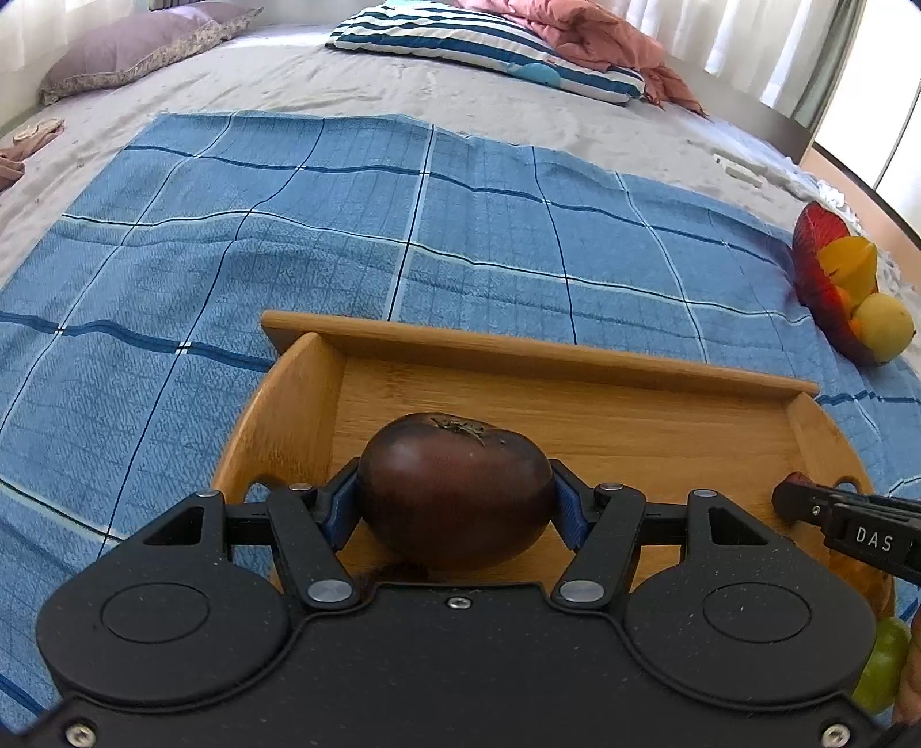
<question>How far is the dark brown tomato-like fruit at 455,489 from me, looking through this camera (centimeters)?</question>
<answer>The estimated depth of the dark brown tomato-like fruit at 455,489 from the camera is 11.3 cm.</answer>
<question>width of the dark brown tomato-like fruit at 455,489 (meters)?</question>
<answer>A grasp on the dark brown tomato-like fruit at 455,489 requires a jaw opening of about 0.059 m.</answer>
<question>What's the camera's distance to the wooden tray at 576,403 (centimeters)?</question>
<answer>The wooden tray at 576,403 is at a depth of 21.5 cm.</answer>
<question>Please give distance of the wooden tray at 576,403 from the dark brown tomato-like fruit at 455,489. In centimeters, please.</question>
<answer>Between the wooden tray at 576,403 and the dark brown tomato-like fruit at 455,489, the distance is 12.0 cm.</answer>
